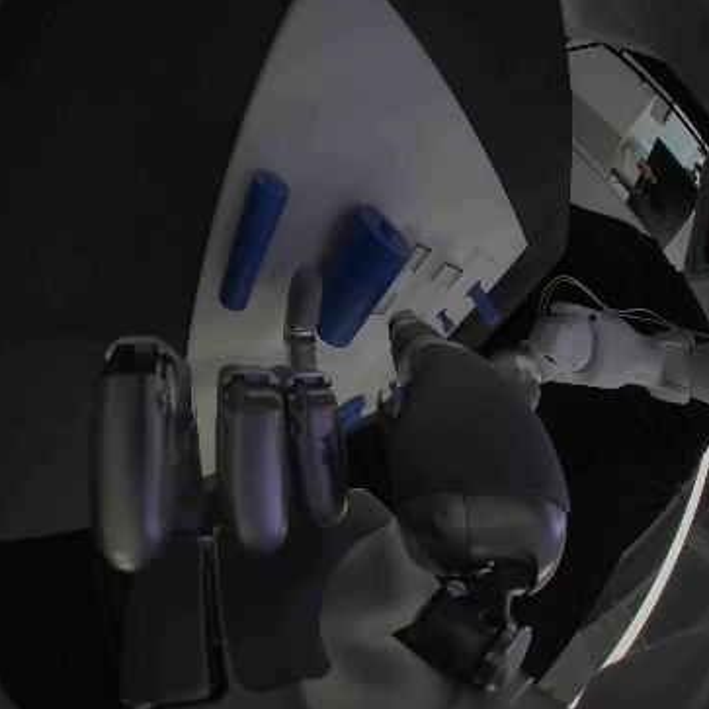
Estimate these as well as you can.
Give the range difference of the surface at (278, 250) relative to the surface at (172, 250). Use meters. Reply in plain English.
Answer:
Estimated 0.028 m.
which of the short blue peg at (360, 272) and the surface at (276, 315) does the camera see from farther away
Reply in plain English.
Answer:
The surface at (276, 315) is more distant.
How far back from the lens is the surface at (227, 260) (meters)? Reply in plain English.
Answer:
Looks like 0.097 m.
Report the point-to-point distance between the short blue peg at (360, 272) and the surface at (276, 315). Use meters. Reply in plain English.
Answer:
Looks like 0.053 m.
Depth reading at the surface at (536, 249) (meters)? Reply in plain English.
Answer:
Roughly 0.364 m.
